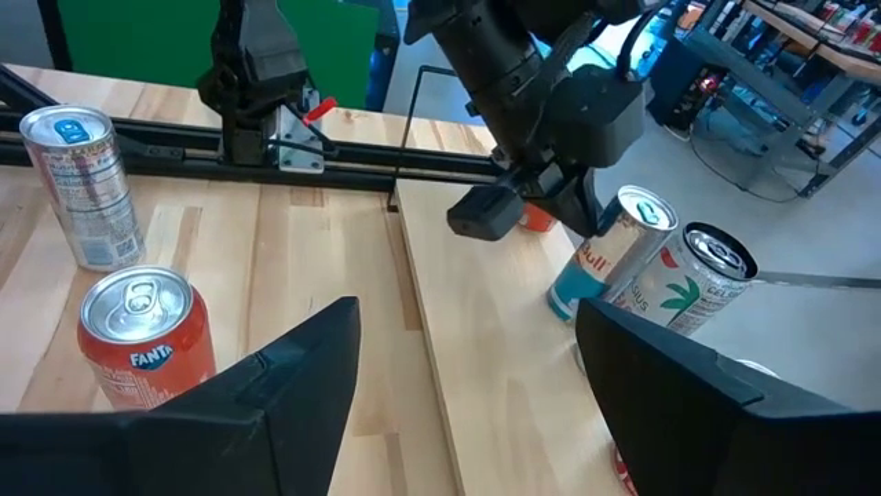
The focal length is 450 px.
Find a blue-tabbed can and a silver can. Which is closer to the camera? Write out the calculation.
Blue-tabbed can: pixel (638, 219), depth ≈ 34.6 cm
Silver can: pixel (69, 135), depth ≈ 31.0 cm
Depths: 31.0 < 34.6
Closer: silver can
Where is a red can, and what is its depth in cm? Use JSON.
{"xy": [142, 329], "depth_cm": 24.2}
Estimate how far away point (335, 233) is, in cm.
49.5
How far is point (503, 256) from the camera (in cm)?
47.2
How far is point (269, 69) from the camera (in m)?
0.42
